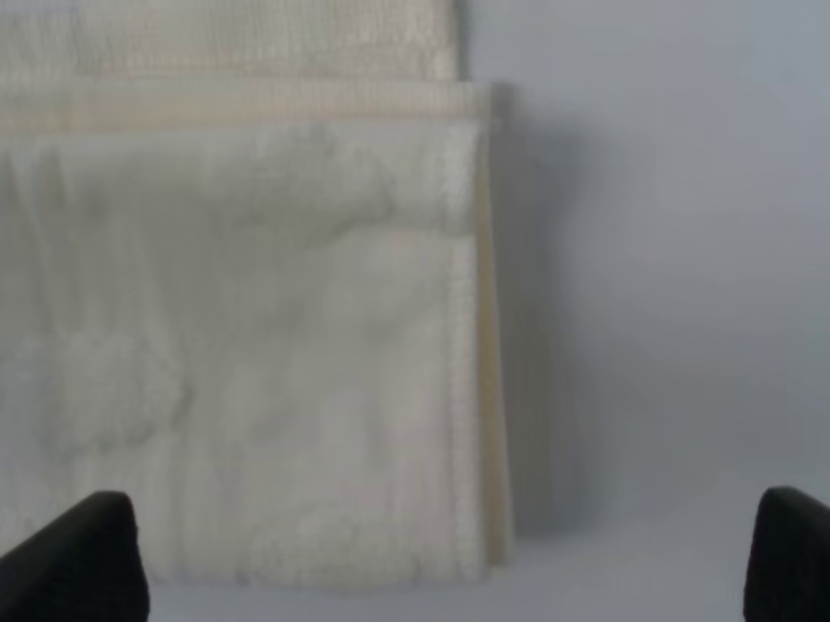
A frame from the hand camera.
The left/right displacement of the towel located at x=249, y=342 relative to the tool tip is 4.2 centimeters to the left.
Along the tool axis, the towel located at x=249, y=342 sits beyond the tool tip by 8.3 centimeters.
